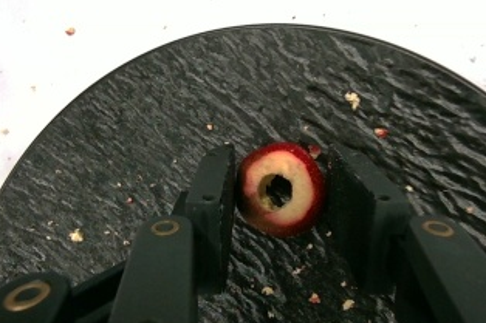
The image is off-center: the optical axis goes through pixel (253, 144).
[request] Relative to the camera, where is the cored red apple slice? Axes are x forward, y left, z up; units are m.
[reply] 0.084, -0.007, -0.008
